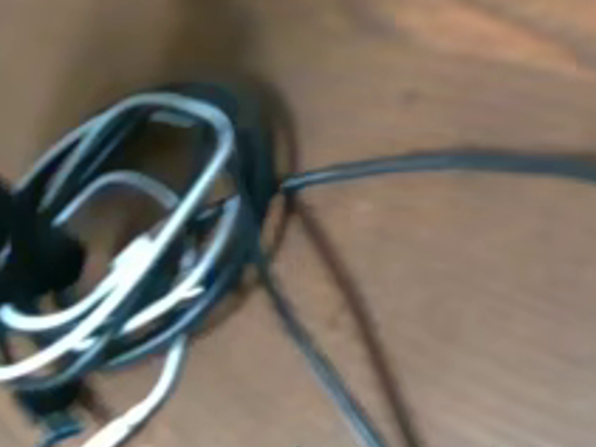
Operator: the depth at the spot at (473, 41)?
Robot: 26.3 cm, roughly.
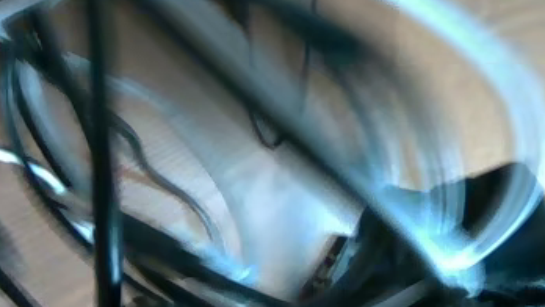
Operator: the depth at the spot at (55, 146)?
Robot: 20.4 cm, roughly.
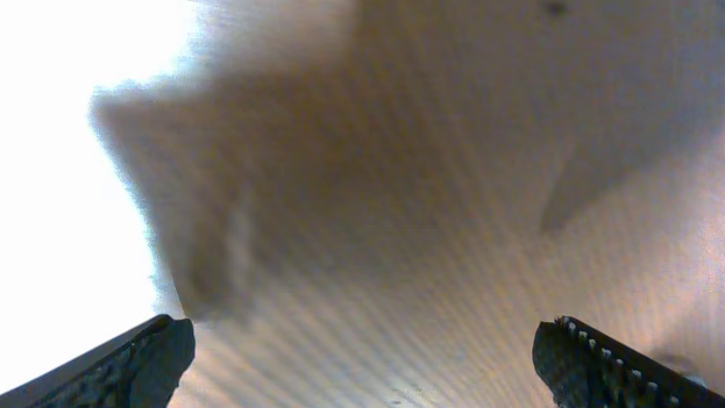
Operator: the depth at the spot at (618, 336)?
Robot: 15.6 cm, roughly.
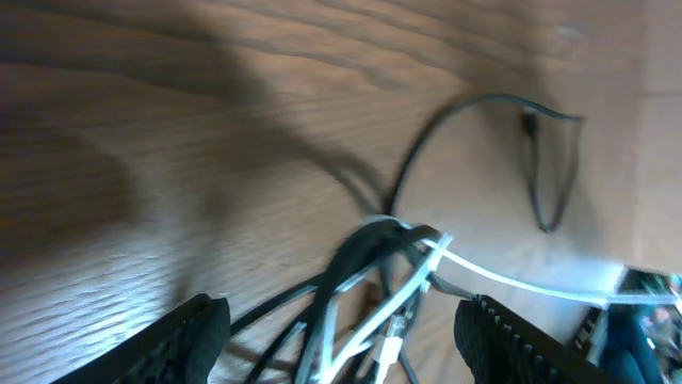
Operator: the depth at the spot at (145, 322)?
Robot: 12.1 cm, roughly.
